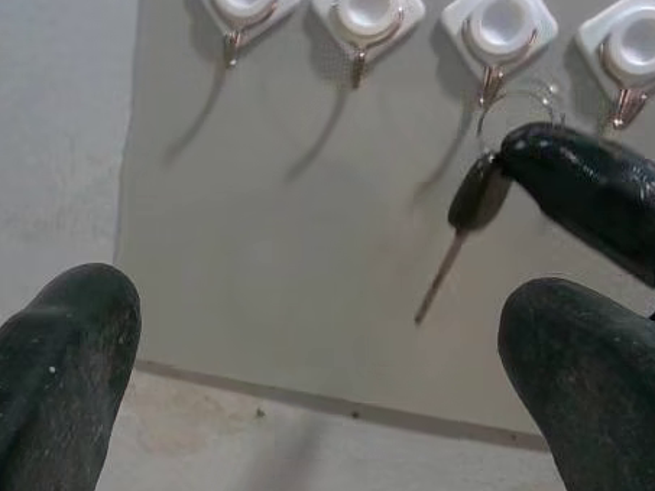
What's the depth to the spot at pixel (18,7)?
29.1 centimeters.
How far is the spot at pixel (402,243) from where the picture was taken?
30.5 centimeters.
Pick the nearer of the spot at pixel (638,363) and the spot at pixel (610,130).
The spot at pixel (638,363).
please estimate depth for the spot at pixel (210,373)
32.3 centimeters.
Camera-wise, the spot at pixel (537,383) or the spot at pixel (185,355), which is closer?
The spot at pixel (537,383).
